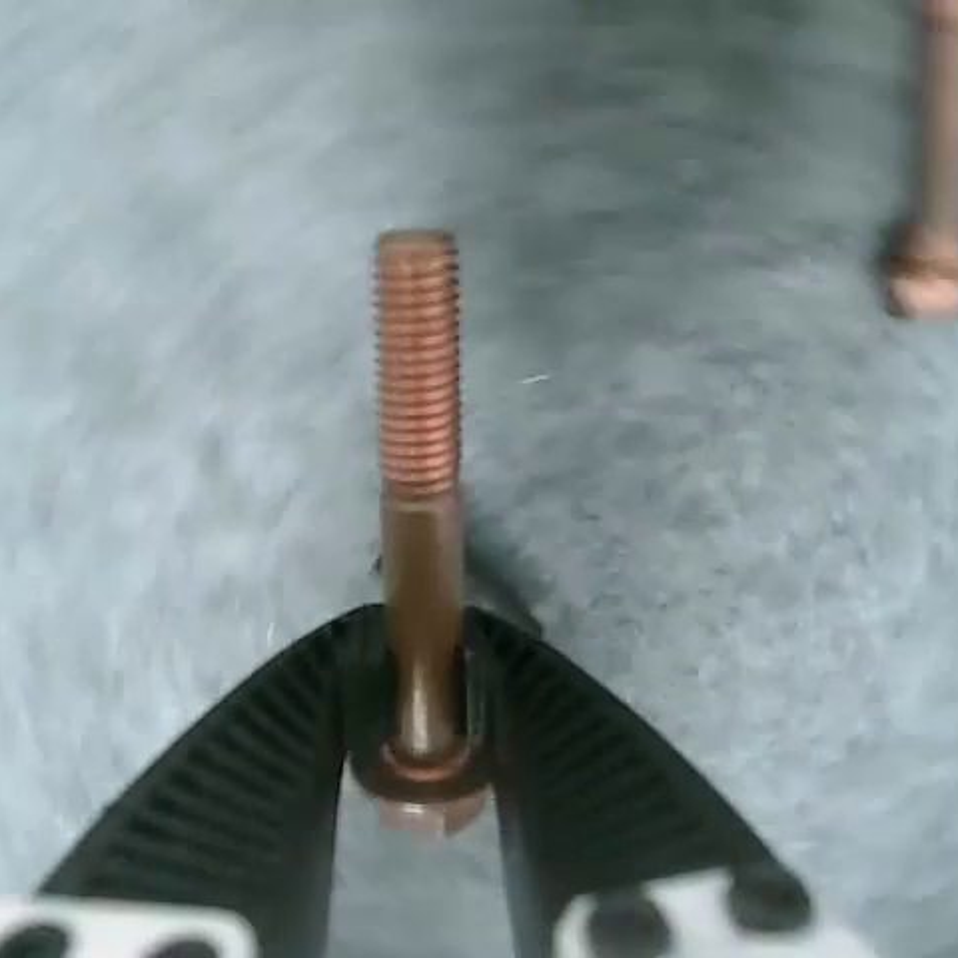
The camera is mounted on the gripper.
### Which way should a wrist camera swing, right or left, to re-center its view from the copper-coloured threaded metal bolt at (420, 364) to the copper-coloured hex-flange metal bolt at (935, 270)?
Right.

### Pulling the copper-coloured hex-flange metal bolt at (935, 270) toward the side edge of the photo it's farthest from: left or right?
Left.

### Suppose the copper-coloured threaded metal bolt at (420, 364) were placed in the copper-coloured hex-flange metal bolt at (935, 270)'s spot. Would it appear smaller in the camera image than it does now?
Yes.

